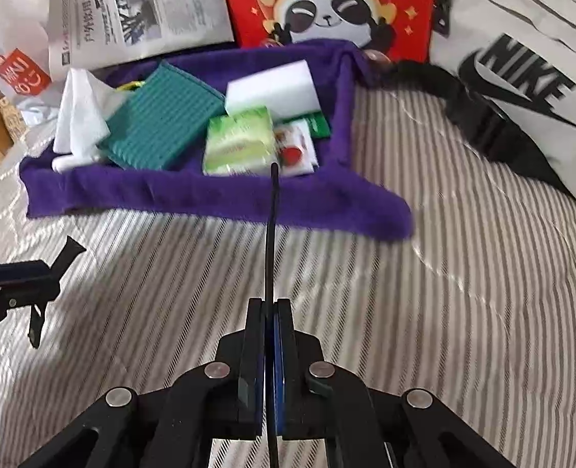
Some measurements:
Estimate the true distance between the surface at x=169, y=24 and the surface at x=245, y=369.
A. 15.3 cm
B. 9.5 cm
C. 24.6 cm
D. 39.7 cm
D.
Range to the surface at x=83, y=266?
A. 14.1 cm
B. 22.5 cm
B.
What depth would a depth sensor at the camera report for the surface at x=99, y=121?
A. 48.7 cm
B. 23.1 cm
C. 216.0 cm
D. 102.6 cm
B.
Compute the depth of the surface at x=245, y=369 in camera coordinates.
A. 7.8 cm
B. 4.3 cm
A.
